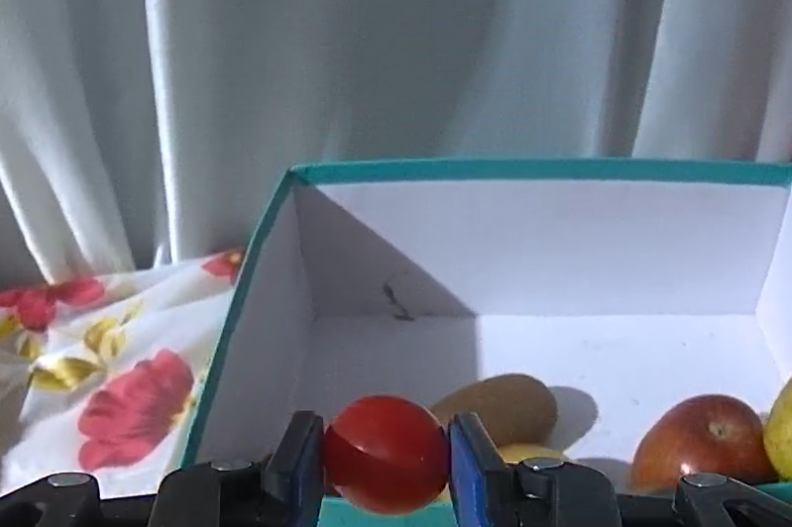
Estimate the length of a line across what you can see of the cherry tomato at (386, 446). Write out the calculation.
Physical span ≈ 2.3 cm
Opposite edges: (386, 395), (386, 513)
Apparent span = 513 − 395 = 118 px
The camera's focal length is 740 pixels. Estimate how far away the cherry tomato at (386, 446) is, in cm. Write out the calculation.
Distance from the camera = focal length × physical span / apparent span = 740 × 2.3 / 118 = 14.4 cm
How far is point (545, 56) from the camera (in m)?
0.479
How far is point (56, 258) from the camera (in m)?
0.470
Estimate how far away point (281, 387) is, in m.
0.372
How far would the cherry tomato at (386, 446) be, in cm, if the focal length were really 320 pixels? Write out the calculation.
Distance from the camera = focal length × physical span / apparent span = 320 × 2.3 / 118 = 6.2 cm
